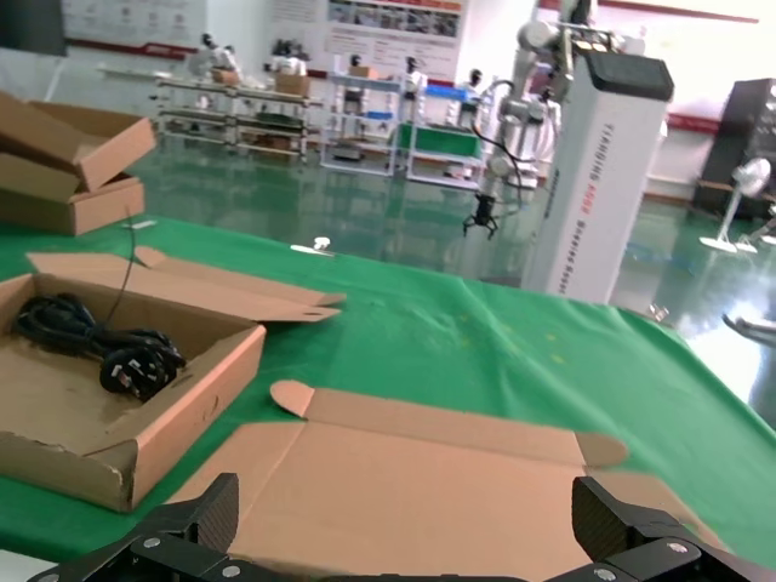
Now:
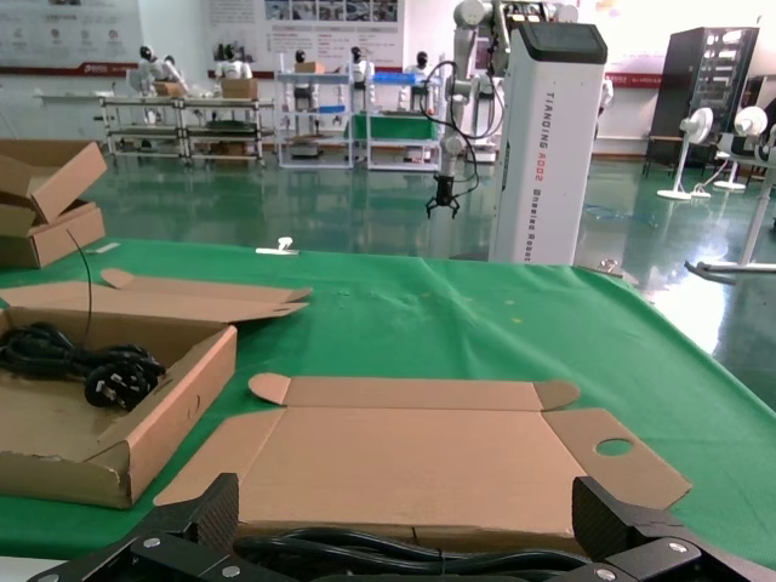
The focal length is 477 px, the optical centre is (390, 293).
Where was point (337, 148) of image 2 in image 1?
[379, 154]
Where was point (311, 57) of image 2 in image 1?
[365, 62]
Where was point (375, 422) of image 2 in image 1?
[401, 453]
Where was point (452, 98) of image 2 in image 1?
[505, 119]
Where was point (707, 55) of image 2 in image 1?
[769, 106]
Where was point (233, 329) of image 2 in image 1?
[262, 329]
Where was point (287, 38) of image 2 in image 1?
[345, 41]
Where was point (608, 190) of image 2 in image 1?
[647, 231]
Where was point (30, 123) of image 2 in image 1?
[89, 94]
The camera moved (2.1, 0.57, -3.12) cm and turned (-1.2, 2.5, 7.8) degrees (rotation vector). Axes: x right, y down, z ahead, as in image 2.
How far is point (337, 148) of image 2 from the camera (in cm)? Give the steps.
In image 1: (379, 154)
Lens distortion: small
Without the rotation = (379, 154) rotated by (1.2, -2.5, -7.8) degrees = (338, 147)
Disparity in x = 338 - 337 = 1 px, too small to triangulate
Depth ≈ 542.5 cm
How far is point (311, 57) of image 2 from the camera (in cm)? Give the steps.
In image 1: (365, 62)
Lens distortion: small
Without the rotation = (365, 62) rotated by (1.2, -2.5, -7.8) degrees = (311, 56)
Disparity in y = 56 - 57 = -1 px, too small to triangulate
Depth ≈ 561.1 cm
